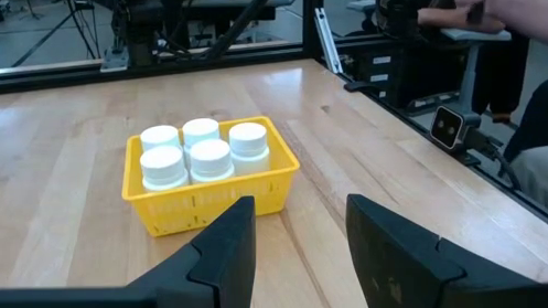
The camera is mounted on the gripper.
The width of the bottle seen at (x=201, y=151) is 35 millimeters.
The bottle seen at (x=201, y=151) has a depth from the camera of 303 millimeters.
